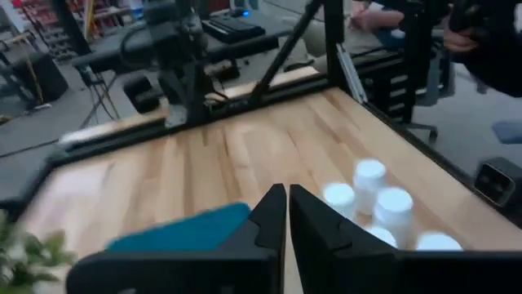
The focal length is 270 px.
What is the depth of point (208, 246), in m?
0.358
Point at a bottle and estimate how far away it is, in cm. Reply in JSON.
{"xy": [394, 205], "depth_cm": 31.6}
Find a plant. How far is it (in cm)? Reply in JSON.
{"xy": [31, 256], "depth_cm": 29.1}
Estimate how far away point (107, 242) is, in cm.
46.6
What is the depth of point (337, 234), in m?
0.065
